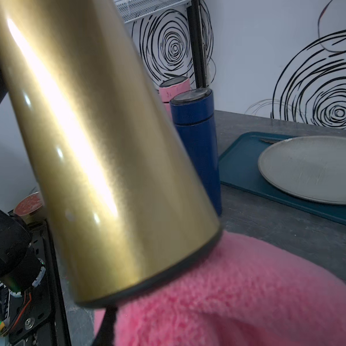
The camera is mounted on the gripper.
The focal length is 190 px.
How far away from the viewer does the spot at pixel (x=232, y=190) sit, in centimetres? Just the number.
44.9

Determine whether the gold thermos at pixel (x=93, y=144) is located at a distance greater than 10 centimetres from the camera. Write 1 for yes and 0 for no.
0

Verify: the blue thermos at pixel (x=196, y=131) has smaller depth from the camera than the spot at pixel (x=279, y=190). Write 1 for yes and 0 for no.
1

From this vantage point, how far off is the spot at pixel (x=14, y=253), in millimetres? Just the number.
277

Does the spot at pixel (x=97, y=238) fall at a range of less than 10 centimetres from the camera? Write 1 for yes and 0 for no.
1

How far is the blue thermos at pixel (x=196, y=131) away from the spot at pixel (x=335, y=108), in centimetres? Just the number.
47.8

